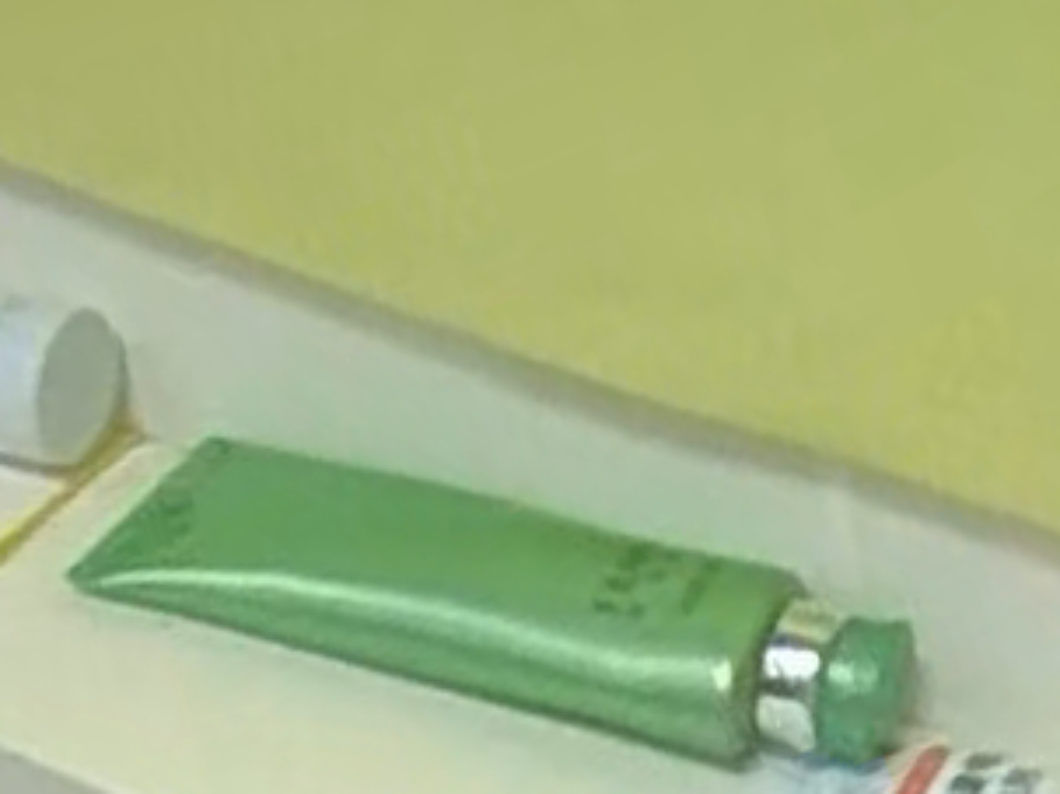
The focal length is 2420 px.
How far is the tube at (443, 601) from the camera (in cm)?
46.4
